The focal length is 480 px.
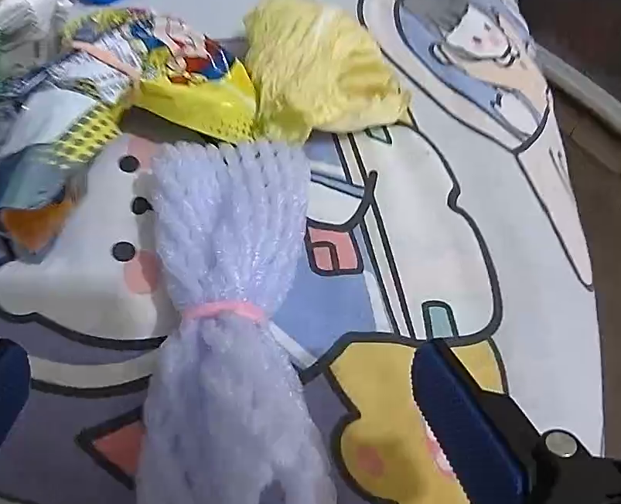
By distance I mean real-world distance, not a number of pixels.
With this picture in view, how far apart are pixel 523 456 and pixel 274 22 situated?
223mm

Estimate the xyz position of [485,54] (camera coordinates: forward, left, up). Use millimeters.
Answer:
(292, -125, 130)

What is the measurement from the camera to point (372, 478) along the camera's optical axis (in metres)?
0.14

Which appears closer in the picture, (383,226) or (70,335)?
(70,335)

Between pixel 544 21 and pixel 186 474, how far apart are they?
4.223 feet

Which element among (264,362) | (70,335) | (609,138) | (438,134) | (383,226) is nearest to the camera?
(264,362)

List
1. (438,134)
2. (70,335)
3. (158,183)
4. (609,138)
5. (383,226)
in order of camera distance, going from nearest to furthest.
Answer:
(70,335)
(158,183)
(383,226)
(438,134)
(609,138)

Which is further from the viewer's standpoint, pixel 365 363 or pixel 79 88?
pixel 365 363

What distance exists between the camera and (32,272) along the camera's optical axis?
0.16m

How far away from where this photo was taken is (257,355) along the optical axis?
119 millimetres

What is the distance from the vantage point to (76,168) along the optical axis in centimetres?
11.1

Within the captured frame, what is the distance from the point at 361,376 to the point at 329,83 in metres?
0.13

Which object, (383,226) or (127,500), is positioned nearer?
(127,500)

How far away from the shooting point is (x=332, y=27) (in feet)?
0.72

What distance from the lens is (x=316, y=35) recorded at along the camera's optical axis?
21.6 cm

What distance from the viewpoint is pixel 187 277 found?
149 mm

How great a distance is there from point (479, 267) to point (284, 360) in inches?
4.18

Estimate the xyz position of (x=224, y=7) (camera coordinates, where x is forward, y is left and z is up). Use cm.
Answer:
(28.8, 5.3, 16.5)

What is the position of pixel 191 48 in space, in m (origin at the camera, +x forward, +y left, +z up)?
(0.201, 0.053, 0.095)

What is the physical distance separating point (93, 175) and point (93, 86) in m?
0.07

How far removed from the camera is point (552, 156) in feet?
0.84

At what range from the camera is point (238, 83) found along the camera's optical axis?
8.38 inches

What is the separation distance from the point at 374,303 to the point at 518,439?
0.10 metres
